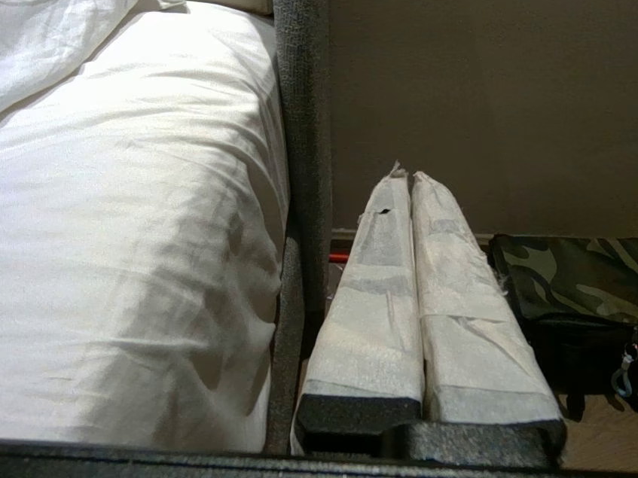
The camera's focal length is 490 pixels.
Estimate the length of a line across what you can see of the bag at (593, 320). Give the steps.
Real size ≈ 26.4 cm
Endpoints: (592, 393), (596, 238)
Size in pixels = sqrt((596 - 592)^2 + (393 - 238)^2) = 155 px
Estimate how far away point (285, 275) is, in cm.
60.3
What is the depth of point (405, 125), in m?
0.869
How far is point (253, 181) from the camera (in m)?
0.425
